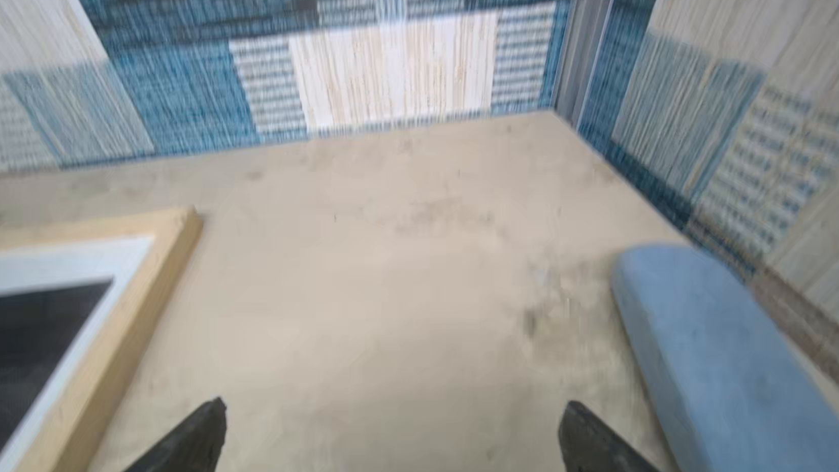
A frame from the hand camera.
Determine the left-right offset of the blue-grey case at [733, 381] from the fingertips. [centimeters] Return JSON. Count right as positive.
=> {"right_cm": 15.5}
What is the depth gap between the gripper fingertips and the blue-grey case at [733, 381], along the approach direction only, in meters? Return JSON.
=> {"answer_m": 0.046}
